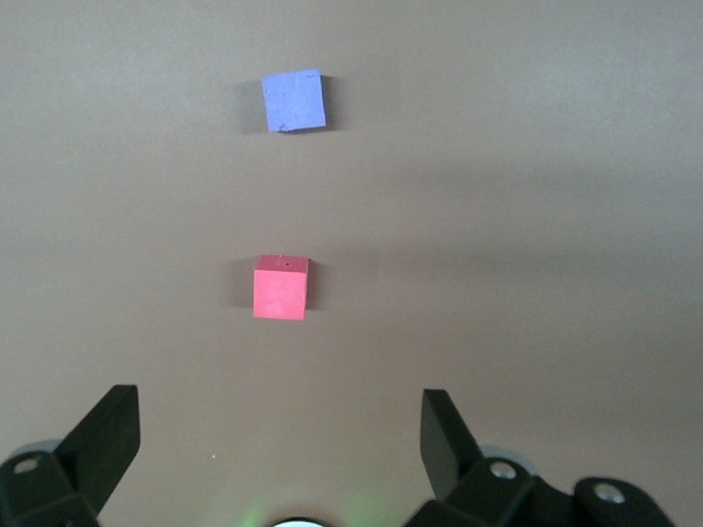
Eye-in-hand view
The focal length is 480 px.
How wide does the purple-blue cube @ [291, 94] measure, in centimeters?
About 6.2 centimeters across.
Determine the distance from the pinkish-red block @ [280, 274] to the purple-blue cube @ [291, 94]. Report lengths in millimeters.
They're about 199 millimeters apart.
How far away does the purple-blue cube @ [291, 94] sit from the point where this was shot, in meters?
About 0.506 meters from the camera.
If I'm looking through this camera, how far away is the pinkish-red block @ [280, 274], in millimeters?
551 millimeters or so.
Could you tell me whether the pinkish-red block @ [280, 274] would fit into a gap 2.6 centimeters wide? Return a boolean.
false
